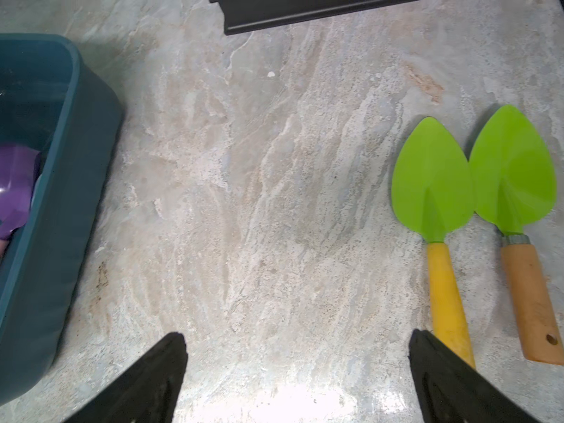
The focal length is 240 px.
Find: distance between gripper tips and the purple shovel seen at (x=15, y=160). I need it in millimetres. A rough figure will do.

361 mm

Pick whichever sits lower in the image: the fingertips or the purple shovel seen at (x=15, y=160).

the fingertips

